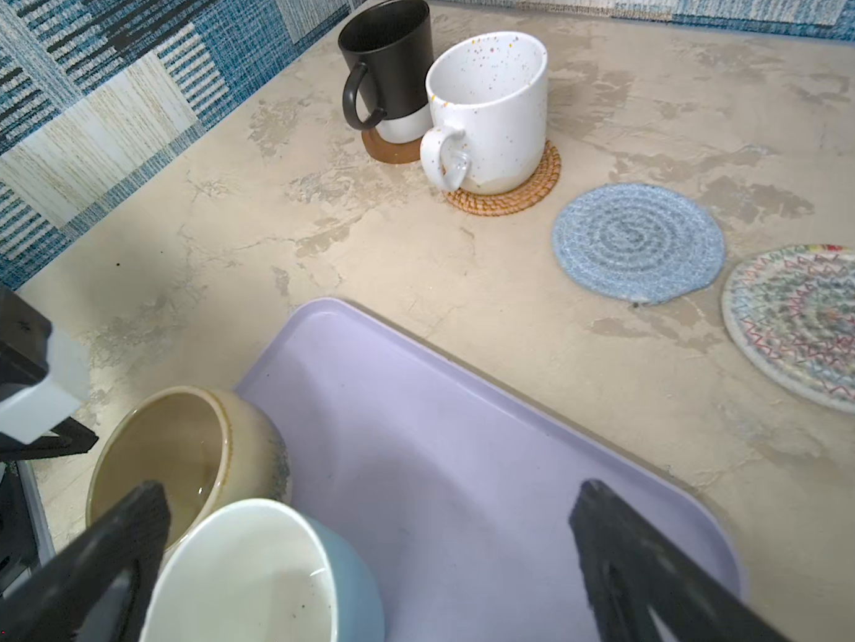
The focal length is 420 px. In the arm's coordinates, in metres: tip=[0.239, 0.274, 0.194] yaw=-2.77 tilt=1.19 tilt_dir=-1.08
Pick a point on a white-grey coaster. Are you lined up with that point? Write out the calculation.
White-grey coaster: at (844, 333)
Spot straight below the gripper: (462, 589)
Gap right in the image ≈ 0.231 m
Gap up in the image ≈ 0.103 m
Image right, in the arm's axes = (cos(yaw), sin(yaw)) = (cos(-2.77), sin(-2.77)) = (-0.932, -0.363)
Image up, in the arm's axes = (-sin(yaw), cos(yaw)) = (0.363, -0.932)
Move = gap right × image right + gap up × image up = 0.231 × (-0.932, -0.363) + 0.103 × (0.363, -0.932) = (-0.178, -0.180) m
Goal = tip + move = (0.239, 0.274) + (-0.178, -0.180) = (0.061, 0.094) m
Length of the move = √((-0.178)² + (-0.180)²) = 0.253 m
Lined up (within 0.02 m)? 0.253 ≥ 0.02, so no
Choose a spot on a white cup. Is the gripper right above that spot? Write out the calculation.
White cup: at (491, 105)
Spot straight below the gripper: (462, 589)
Gap right in the image ≈ 0.069 m
Gap up in the image ≈ 0.250 m
Image right, in the arm's axes = (cos(yaw), sin(yaw)) = (cos(-2.77), sin(-2.77)) = (-0.932, -0.363)
Image up, in the arm's axes = (-sin(yaw), cos(yaw)) = (0.363, -0.932)
Move = gap right × image right + gap up × image up = 0.069 × (-0.932, -0.363) + 0.250 × (0.363, -0.932) = (0.026, -0.258) m
Goal = tip + move = (0.239, 0.274) + (0.026, -0.258) = (0.265, 0.016) m
Length of the move = √(0.026² + (-0.258)²) = 0.259 m
Lined up (within 0.02 m)? 0.259 ≥ 0.02, so no
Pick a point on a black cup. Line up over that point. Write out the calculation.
Black cup: at (395, 52)
Spot straight below the gripper: (462, 589)
Gap right in the image ≈ 0.007 m, ignoring height (the point only appears left of the landing spot because of the viewpoint)
Gap up in the image ≈ 0.352 m
Image right, in the arm's axes = (cos(yaw), sin(yaw)) = (cos(-2.77), sin(-2.77)) = (-0.932, -0.363)
Image up, in the arm's axes = (-sin(yaw), cos(yaw)) = (0.363, -0.932)
Move = gap right × image right + gap up × image up = 0.007 × (-0.932, -0.363) + 0.352 × (0.363, -0.932) = (0.121, -0.331) m
Goal = tip + move = (0.239, 0.274) + (0.121, -0.331) = (0.360, -0.057) m
Length of the move = √(0.121² + (-0.331)²) = 0.352 m
Already lined up (within 0.02 m)? 0.352 ≥ 0.02, so no
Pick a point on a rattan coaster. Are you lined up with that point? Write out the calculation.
Rattan coaster: at (509, 197)
Spot straight below the gripper: (462, 589)
Gap right in the image ≈ 0.081 m
Gap up in the image ≈ 0.260 m
Image right, in the arm's axes = (cos(yaw), sin(yaw)) = (cos(-2.77), sin(-2.77)) = (-0.932, -0.363)
Image up, in the arm's axes = (-sin(yaw), cos(yaw)) = (0.363, -0.932)
Move = gap right × image right + gap up × image up = 0.081 × (-0.932, -0.363) + 0.260 × (0.363, -0.932) = (0.019, -0.272) m
Goal = tip + move = (0.239, 0.274) + (0.019, -0.272) = (0.258, 0.002) m
Length of the move = √(0.019² + (-0.272)²) = 0.273 m
Lined up (within 0.02 m)? 0.273 ≥ 0.02, so no
